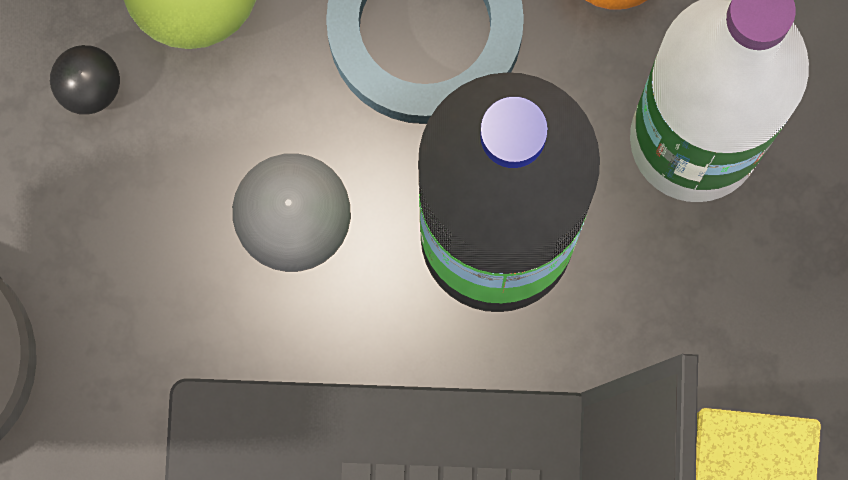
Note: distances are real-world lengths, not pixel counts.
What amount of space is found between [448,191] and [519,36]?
26.4 cm

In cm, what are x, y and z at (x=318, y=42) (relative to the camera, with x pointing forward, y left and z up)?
(146.9, 6.1, 11.5)

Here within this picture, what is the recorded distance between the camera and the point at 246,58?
1.468 meters

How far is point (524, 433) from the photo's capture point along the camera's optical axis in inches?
55.96

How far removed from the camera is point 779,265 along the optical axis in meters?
1.448

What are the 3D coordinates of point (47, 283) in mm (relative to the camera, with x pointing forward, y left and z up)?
(1448, 216, -25)

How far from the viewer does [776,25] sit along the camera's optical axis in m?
1.161

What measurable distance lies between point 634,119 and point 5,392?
38.4cm

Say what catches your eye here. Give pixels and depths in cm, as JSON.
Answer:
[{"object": "bottle", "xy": [718, 96], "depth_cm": 124.3}]

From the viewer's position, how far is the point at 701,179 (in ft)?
4.535

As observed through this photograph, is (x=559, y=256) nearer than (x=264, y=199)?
Yes

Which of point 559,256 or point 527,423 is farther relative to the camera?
point 527,423

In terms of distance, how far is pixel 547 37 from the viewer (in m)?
1.469

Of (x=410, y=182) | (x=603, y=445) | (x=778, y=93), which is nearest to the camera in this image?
(x=778, y=93)

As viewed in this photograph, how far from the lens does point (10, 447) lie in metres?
1.433

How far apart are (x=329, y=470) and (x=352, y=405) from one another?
3.9 cm

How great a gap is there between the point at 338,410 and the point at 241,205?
129mm

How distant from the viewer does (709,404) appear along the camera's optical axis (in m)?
1.436
